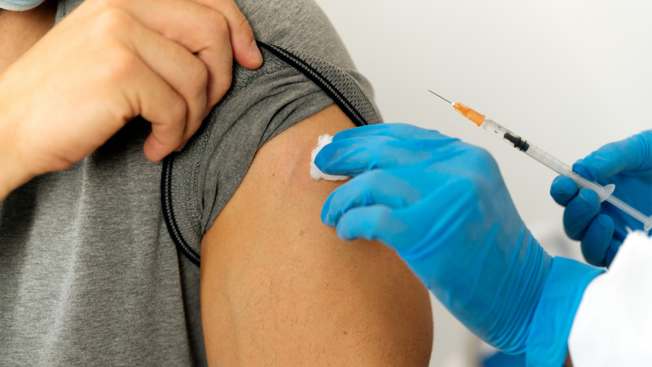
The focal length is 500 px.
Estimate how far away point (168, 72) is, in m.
0.207
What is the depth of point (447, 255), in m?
0.196
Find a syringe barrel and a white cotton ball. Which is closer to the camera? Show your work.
Syringe barrel: at (544, 157), depth ≈ 26.1 cm
White cotton ball: at (314, 168), depth ≈ 23.3 cm
Comparison: 23.3 < 26.1
Closer: white cotton ball
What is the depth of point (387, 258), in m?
0.236
